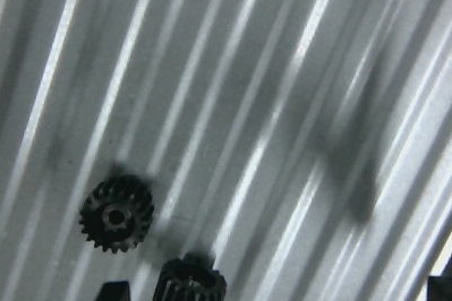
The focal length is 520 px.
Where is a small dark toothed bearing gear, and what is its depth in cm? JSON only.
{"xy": [117, 212], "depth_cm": 15.9}
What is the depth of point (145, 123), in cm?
16.3
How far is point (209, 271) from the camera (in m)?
0.17
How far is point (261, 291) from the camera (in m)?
0.17
